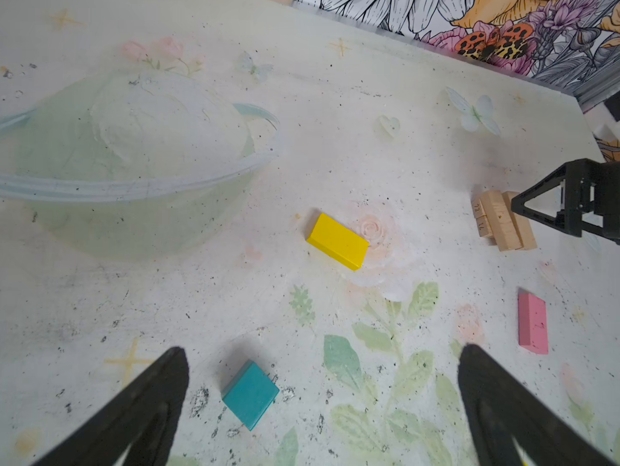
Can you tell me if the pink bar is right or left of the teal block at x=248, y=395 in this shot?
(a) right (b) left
a
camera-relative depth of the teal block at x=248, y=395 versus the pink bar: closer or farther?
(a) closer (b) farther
a
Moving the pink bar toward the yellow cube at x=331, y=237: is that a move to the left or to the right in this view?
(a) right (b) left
b
